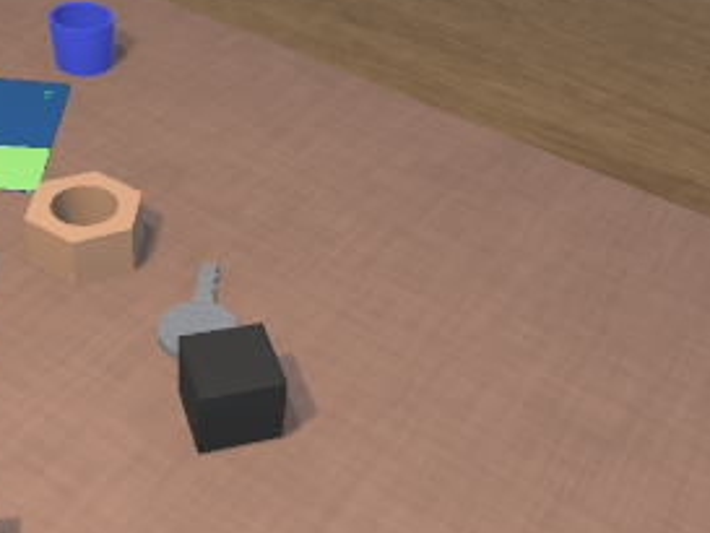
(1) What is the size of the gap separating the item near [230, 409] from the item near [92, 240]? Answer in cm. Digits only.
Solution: 6.3
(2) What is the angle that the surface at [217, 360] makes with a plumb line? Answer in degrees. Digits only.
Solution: 90
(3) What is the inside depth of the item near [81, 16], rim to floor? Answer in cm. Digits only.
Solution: 2.0
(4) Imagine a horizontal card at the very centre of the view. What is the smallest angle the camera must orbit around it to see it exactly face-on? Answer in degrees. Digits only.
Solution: 50
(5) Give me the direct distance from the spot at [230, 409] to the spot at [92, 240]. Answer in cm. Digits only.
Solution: 9.3
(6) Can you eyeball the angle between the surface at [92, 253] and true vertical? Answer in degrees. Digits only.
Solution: 1
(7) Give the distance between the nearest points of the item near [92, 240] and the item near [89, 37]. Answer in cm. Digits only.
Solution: 10.7
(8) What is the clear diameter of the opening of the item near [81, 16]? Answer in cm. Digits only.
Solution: 2.7
